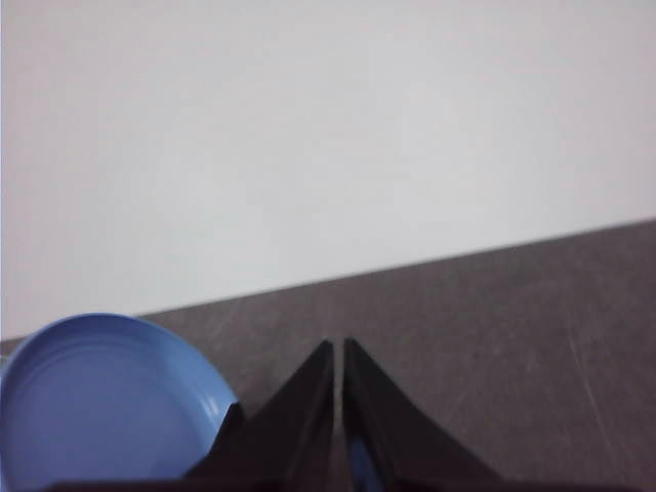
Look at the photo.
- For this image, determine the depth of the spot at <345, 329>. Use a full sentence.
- The camera sees the spot at <345, 329> at a depth of 599 millimetres.
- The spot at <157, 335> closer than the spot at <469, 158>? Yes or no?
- Yes
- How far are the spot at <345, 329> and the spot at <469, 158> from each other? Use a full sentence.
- Measured in 3D, the distance from the spot at <345, 329> to the spot at <469, 158> is 328 millimetres.
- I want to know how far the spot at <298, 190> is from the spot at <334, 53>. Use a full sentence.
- The distance separating the spot at <298, 190> and the spot at <334, 53> is roughly 210 millimetres.
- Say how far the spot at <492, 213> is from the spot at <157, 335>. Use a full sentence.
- The direct distance between the spot at <492, 213> and the spot at <157, 335> works out to 542 millimetres.
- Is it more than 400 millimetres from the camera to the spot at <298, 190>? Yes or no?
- Yes
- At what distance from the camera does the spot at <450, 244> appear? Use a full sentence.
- From the viewpoint of this photo, the spot at <450, 244> is 754 millimetres away.
